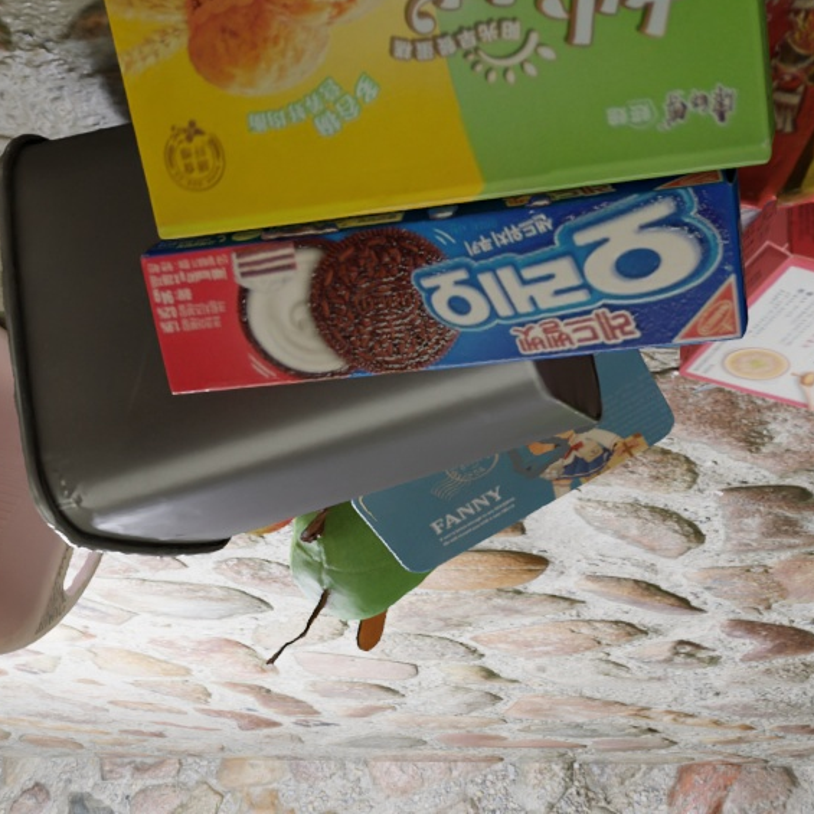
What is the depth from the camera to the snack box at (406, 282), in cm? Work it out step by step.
Opposite edges: (154, 312), (743, 255)
True span across the line of sight ≈ 21.0 cm
Span in the image = sqrt((743 - 154)^2 + (312 - 255)^2) = 592 px
Focal length ≈ 1320 px
Depth = focal length * true span / span in the image = 1320 * 21.0 / 592 = 46.8 cm
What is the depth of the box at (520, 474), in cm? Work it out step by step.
Opposite edges: (382, 542), (655, 379)
True span across the line of sight ≈ 17.1 cm
Span in the image = sqrt((655 - 382)^2 + (542 - 379)^2) = 318 px
Depth = focal length * true span / span in the image = 1320 * 17.1 / 318 = 71.0 cm
